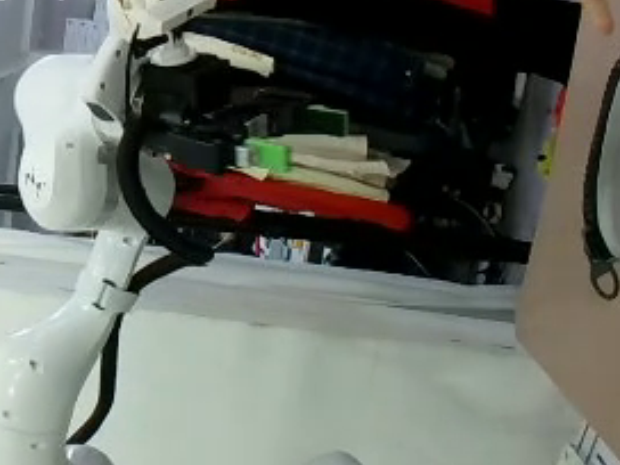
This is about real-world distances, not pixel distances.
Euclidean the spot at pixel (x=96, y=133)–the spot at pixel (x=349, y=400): 1.46 meters
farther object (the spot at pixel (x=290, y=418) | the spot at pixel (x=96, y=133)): the spot at pixel (x=290, y=418)
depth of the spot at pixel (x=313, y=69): 1.87 meters
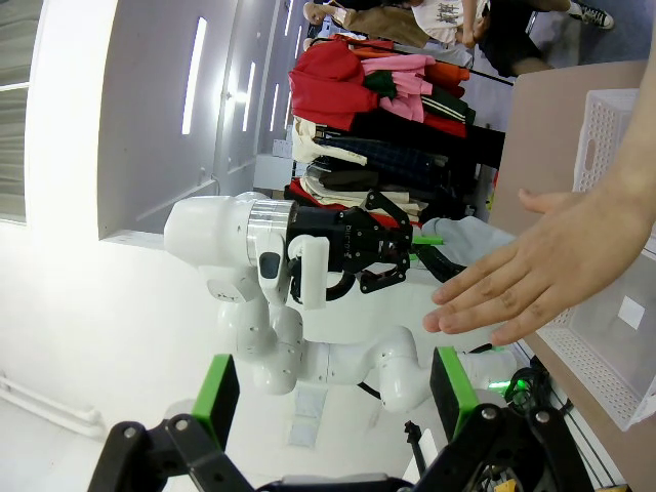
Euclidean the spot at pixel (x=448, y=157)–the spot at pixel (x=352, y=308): 0.98 meters
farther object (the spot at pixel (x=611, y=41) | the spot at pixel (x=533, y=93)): the spot at pixel (x=611, y=41)
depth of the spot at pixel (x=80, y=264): 1.84 meters
